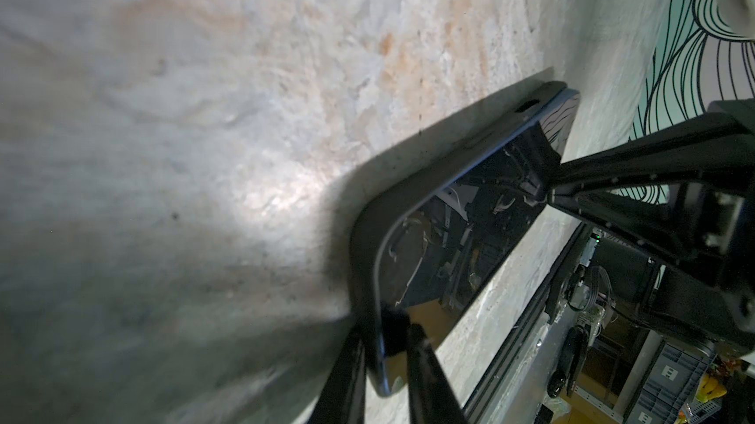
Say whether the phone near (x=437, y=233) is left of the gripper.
No.
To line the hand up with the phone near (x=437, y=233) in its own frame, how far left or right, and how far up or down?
1.8 cm to the right and 3.0 cm up.
